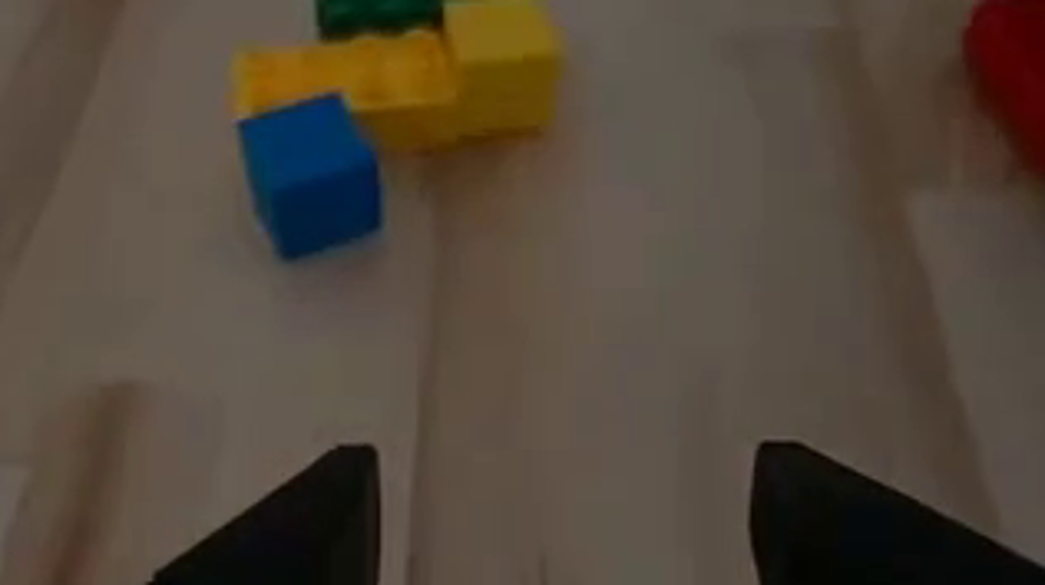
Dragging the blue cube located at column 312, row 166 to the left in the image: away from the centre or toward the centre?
away from the centre
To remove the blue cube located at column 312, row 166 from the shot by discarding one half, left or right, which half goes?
left
